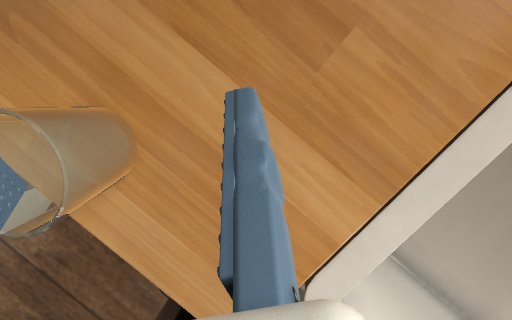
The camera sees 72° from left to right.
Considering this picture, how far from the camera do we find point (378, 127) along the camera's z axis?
24.3 centimetres

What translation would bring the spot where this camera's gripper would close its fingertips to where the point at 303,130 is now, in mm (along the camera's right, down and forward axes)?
(43, -4, 116)

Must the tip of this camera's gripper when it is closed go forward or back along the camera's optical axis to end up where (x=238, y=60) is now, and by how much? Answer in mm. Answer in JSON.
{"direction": "forward", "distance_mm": 111}

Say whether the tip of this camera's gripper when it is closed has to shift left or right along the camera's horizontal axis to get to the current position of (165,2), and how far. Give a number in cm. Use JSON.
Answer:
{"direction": "left", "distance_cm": 5.4}

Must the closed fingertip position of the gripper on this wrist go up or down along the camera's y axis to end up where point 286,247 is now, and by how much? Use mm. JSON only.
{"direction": "down", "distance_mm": 37}

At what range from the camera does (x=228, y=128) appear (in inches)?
4.34

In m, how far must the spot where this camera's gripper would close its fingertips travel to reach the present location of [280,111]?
0.119

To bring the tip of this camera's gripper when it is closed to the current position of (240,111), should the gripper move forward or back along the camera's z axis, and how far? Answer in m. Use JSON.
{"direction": "back", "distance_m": 0.020}

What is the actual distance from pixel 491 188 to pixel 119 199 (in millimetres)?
458

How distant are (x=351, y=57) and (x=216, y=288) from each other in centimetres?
20.7

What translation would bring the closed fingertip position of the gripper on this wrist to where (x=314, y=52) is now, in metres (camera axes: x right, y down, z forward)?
(0.049, -0.056, 0.103)

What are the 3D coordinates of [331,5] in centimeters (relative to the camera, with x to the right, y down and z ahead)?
(5.0, -10.1, 23.1)

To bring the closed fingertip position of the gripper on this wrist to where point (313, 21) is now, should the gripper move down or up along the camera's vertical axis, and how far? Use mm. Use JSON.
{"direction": "up", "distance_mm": 75}

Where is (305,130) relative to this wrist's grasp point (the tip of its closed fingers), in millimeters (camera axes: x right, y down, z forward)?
(45, -4, 115)

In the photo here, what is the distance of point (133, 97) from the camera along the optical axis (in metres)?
0.263

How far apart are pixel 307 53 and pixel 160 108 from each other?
114 mm

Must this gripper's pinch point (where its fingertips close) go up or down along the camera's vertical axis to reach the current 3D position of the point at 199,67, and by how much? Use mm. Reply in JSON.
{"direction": "up", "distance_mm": 49}

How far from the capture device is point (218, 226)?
27.7 cm

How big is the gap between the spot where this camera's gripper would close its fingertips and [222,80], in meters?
0.123

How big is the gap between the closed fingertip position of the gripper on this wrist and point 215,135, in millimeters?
127
